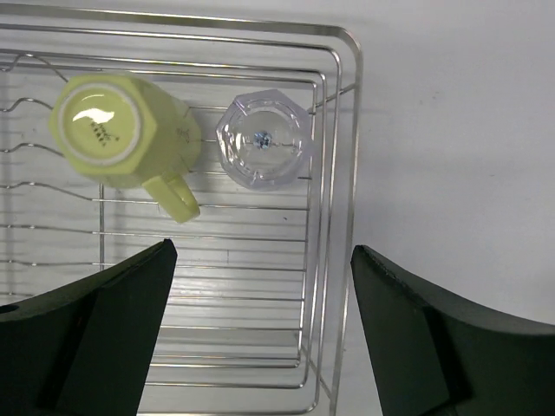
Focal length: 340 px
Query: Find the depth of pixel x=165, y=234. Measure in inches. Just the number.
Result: 13.5
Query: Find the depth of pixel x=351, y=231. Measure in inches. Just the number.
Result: 9.6
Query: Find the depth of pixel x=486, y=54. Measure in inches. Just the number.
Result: 13.2
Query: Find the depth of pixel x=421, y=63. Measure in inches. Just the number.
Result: 13.1
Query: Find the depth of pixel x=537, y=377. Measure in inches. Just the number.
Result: 1.9
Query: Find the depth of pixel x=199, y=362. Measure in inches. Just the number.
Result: 14.2
